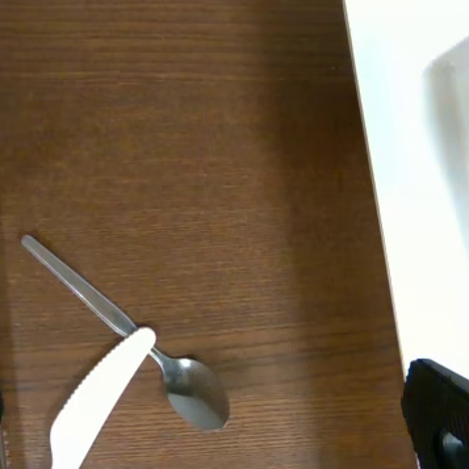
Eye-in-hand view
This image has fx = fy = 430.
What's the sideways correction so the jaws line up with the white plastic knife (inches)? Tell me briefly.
I'd say 2.4 in left.
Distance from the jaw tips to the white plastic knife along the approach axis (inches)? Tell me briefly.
Still 3.3 in.
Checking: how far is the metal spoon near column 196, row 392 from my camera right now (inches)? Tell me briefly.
Estimated at 8.3 in.
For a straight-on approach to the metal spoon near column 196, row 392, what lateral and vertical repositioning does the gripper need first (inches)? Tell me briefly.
0.1 in left and 3.6 in down.
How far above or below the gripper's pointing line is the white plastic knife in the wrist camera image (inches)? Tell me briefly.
Jog 4.1 in down.
